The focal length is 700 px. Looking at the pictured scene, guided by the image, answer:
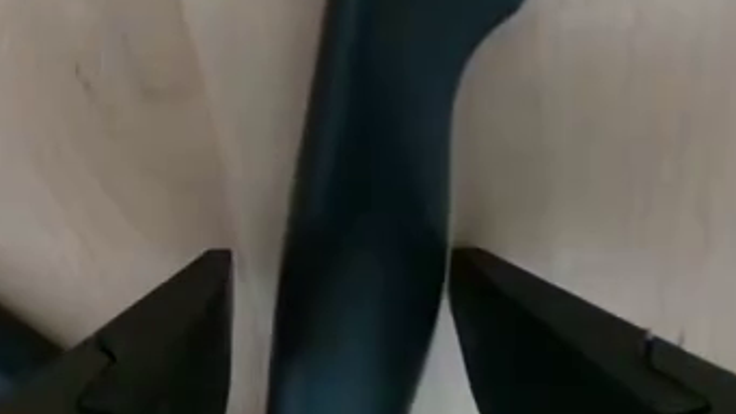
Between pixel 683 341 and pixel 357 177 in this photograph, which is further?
pixel 683 341

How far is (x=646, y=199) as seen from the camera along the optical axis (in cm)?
10.2

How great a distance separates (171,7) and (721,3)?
0.229 ft

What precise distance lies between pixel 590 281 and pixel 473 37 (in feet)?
0.140

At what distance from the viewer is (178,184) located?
10.2 centimetres

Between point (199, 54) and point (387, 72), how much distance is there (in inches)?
1.05

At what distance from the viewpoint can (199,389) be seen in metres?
0.078

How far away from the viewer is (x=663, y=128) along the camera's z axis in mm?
98

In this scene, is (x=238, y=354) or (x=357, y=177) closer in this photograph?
(x=357, y=177)

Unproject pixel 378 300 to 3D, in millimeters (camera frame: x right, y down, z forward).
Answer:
(1, 12, 96)

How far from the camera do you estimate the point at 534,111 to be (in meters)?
0.097

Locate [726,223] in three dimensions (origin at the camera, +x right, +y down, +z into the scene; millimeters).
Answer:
(49, 2, 104)

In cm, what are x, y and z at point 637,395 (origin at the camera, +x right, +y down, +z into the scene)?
(2.3, 1.7, 6.7)

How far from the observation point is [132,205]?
10.3 centimetres

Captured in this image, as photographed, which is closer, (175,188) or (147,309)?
(147,309)

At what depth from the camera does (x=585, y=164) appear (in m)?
0.100

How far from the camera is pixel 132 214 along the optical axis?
10.4 centimetres

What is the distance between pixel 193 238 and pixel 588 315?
5.6cm

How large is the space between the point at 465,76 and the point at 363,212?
23mm

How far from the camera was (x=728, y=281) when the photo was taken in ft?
0.356
